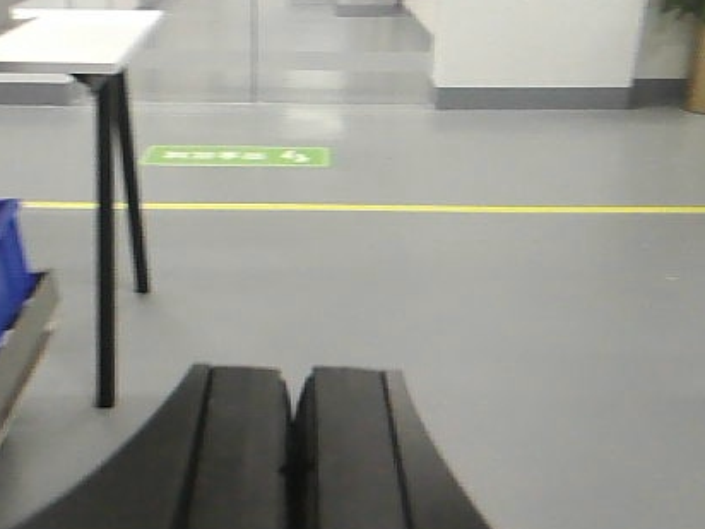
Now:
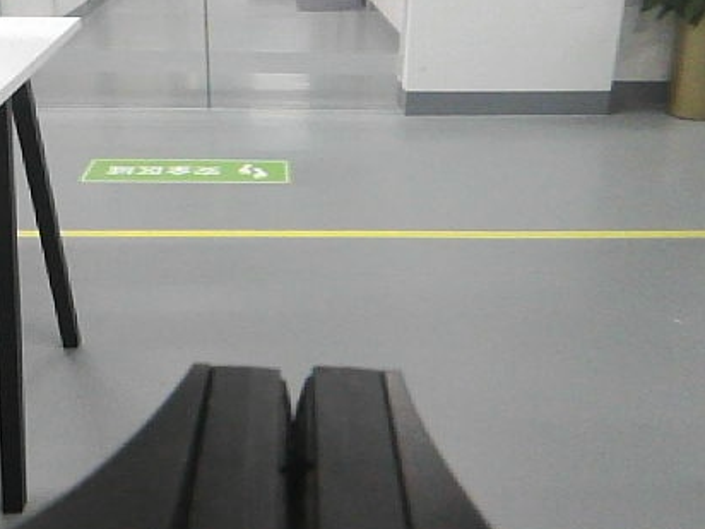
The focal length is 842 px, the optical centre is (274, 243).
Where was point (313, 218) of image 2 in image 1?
[346, 201]
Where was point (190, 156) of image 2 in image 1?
[238, 143]
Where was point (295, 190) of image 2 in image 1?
[334, 172]
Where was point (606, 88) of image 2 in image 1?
[626, 84]
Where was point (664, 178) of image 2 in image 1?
[677, 169]
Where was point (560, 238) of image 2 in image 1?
[574, 220]
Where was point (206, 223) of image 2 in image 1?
[248, 204]
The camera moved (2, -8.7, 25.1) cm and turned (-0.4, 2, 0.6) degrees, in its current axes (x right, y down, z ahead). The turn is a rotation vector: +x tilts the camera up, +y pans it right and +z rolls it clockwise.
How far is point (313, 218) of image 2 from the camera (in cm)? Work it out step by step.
In image 1: (346, 201)
Lens distortion: small
Corrected for the turn = (346, 201) rotated by (0.4, -2, -0.6) degrees = (316, 195)
Parallax in y = 195 - 218 = -23 px
Pixels from centre = 195 - 243 = -48 px
Depth = (focal length × move down - pixels from centre × move ahead) / parallax = (842 × (-8.7) - (-48) × 25.1) / (-23) = (-7325.4 - (-1204.8)) / (-23) = -6120.6 / (-23) = 266.1 cm
